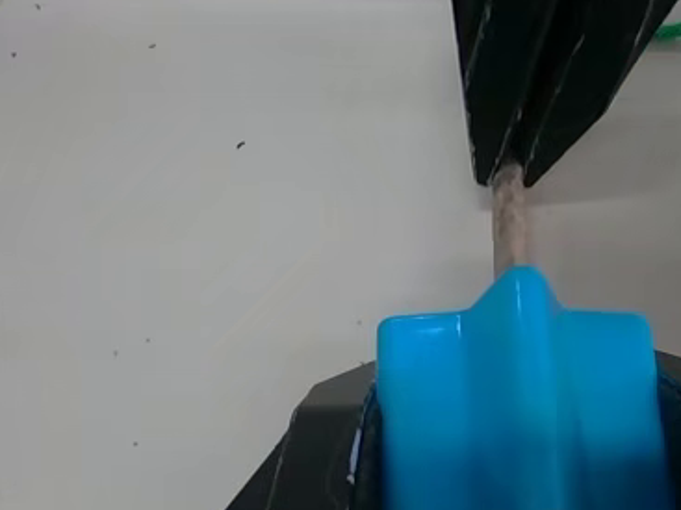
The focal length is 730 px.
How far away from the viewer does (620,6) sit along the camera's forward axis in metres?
0.088

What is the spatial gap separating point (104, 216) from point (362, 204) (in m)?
0.042

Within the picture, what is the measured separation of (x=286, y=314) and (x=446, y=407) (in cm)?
3.9

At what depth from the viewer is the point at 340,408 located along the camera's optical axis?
76 millimetres

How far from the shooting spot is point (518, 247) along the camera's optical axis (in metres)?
0.104

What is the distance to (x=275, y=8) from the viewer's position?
142 mm

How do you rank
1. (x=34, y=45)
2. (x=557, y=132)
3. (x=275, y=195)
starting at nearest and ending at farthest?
(x=557, y=132) → (x=275, y=195) → (x=34, y=45)

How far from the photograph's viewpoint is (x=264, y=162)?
12.5 centimetres

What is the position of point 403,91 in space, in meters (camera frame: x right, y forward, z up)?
(0.011, 0.128, 0.028)

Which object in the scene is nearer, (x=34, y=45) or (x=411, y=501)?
(x=411, y=501)

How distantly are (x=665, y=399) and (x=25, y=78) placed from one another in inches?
4.81

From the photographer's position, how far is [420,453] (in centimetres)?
7.5

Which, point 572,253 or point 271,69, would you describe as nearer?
point 572,253

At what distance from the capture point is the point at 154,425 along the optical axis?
10.5cm

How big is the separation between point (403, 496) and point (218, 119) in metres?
0.079

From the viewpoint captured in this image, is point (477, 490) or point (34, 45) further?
point (34, 45)

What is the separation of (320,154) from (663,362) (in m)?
0.066

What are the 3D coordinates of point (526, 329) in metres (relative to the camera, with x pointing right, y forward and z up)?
(0.019, 0.074, -0.008)

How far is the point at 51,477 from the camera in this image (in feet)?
0.339

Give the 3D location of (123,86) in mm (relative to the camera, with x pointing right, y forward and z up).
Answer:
(-38, 137, 29)

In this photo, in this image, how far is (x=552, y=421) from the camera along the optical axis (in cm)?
6.9

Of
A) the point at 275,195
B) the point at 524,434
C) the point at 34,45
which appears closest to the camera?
the point at 524,434
